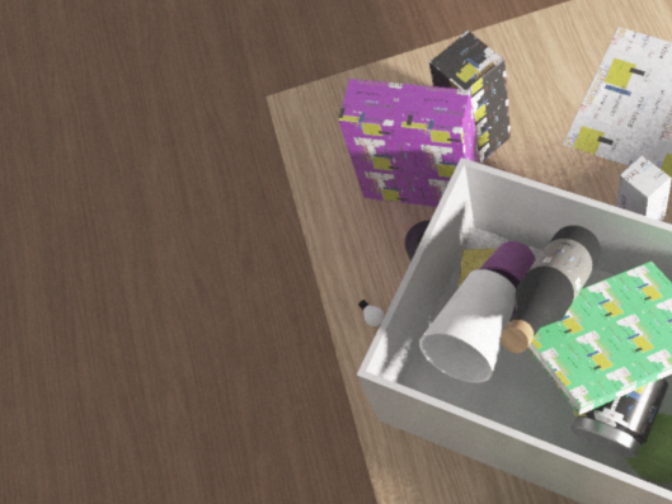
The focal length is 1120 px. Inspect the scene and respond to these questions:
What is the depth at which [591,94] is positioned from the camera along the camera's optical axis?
5.120 ft

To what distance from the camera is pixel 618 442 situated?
120.5 centimetres

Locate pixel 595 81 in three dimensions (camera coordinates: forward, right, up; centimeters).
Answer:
(156.8, 36.5, 24.0)

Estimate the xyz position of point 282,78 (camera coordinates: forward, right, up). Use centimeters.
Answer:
(274.7, -13.0, 42.6)

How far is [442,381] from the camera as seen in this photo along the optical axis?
4.638 feet

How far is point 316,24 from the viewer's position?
2.800 meters

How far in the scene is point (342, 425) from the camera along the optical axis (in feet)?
7.647

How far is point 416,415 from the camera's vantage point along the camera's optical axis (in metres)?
1.304

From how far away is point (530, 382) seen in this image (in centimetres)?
139.2

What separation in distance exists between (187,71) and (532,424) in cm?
169.9

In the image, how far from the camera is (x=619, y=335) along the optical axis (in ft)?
4.030
